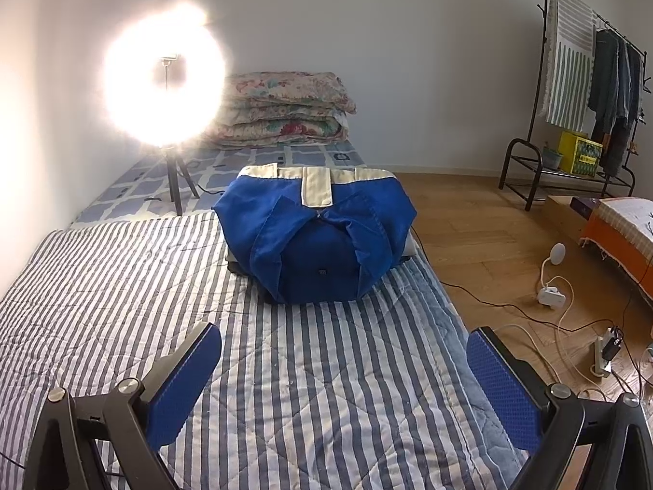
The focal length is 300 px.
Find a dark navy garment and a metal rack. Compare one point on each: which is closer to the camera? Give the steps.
Dark navy garment: pixel (305, 254), depth ≈ 45.6 cm
Metal rack: pixel (531, 197), depth ≈ 149.8 cm
Comparison: 45.6 < 149.8
Answer: dark navy garment
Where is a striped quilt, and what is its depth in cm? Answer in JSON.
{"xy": [332, 415], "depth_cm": 29.5}
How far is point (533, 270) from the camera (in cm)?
102.9
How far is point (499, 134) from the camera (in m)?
1.86
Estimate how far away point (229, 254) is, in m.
0.47
